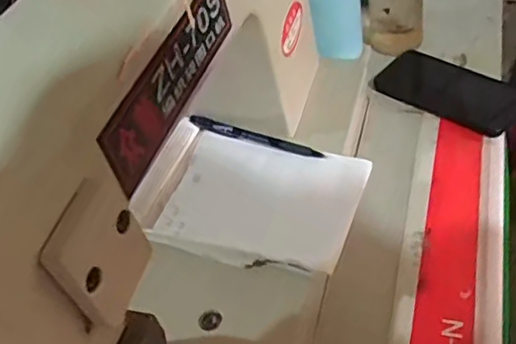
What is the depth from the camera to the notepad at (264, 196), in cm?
53.3
